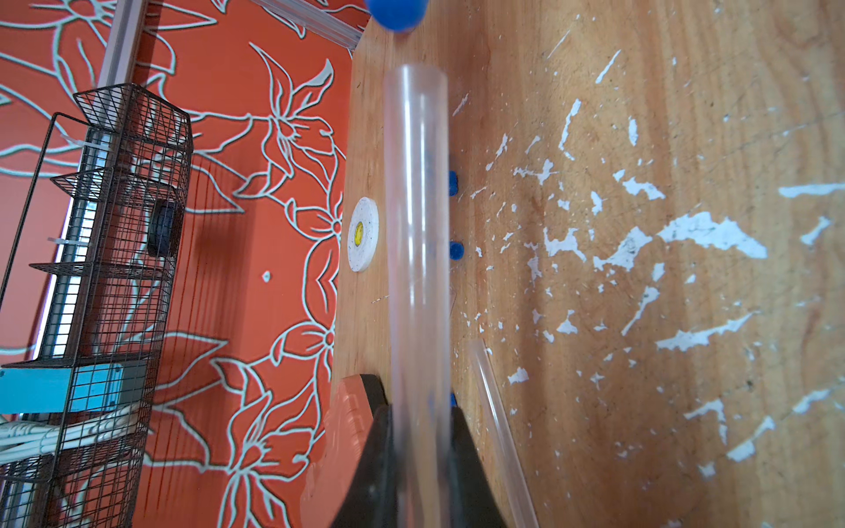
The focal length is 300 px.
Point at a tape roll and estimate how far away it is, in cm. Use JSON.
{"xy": [362, 237], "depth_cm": 50.3}
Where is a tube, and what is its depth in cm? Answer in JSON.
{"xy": [491, 400], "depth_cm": 23.5}
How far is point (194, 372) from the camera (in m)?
0.51
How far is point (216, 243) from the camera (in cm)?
55.9
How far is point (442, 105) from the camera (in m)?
0.07
